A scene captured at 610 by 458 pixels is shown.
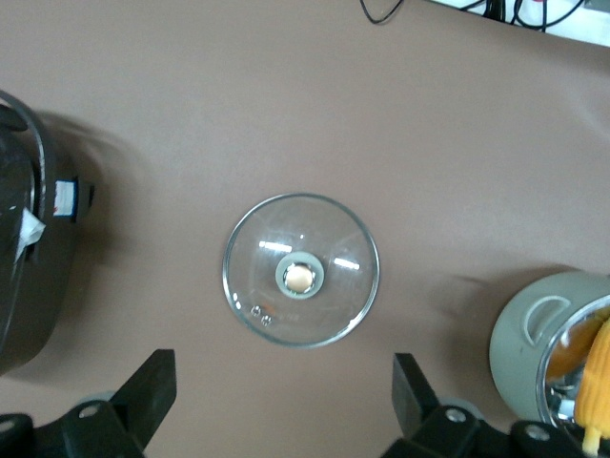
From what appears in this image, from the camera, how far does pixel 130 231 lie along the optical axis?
0.569m

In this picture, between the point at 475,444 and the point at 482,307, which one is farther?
the point at 482,307

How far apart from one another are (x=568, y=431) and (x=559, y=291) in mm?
202

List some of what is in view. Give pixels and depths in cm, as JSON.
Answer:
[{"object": "lid", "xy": [301, 270], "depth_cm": 53.0}, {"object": "pot", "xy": [534, 334], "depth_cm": 47.1}]

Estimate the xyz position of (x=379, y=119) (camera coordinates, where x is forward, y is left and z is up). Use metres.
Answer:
(0.564, -0.110, 0.173)

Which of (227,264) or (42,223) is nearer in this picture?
(42,223)

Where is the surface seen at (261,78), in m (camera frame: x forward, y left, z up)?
(0.559, 0.070, 0.234)

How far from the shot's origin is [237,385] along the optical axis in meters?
0.584

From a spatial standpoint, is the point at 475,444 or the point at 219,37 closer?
the point at 475,444

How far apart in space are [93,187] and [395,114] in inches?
18.70

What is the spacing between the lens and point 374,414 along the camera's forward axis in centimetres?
58.8

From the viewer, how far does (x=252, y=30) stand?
55.5 cm

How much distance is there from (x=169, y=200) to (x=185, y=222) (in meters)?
0.042

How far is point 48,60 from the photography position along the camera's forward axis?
0.554 metres

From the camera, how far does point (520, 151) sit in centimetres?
56.8

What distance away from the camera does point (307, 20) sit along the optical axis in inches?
21.86

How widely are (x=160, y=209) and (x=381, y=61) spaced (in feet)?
1.335

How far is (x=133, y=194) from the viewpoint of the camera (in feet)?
1.857
